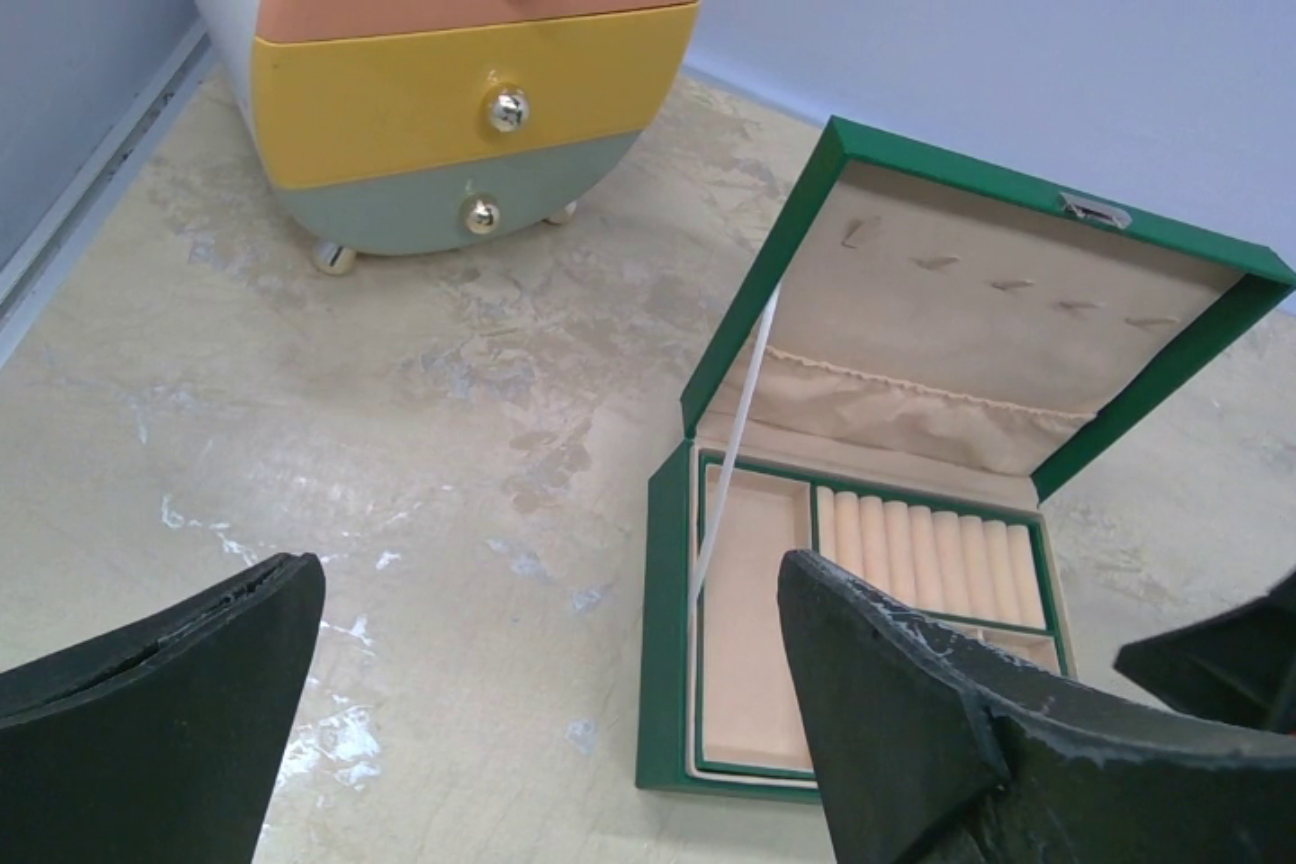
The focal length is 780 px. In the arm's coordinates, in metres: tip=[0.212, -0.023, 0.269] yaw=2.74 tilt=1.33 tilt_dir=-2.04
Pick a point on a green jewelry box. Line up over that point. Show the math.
Green jewelry box: pixel (987, 310)
Going straight down, the gripper lands at: (431, 737)
Offset right in the picture: about 0.234 m
Offset up in the picture: about 0.181 m
Picture right, in the arm's axes = (cos(yaw), sin(yaw)) = (cos(2.74), sin(2.74)) = (-0.920, 0.391)
Picture up, in the arm's axes = (-sin(yaw), cos(yaw)) = (-0.391, -0.920)
Move = offset right * picture right + offset up * picture up = 0.234 * (-0.920, 0.391) + 0.181 * (-0.391, -0.920) = (-0.286, -0.075) m
Target = tip + move = (0.212, -0.023) + (-0.286, -0.075) = (-0.074, -0.098) m
Length of the move = sqrt((-0.286)^2 + (-0.075)^2) = 0.296 m
Lined up before moving (within 0.02 m)? 0.296 >= 0.02, so no
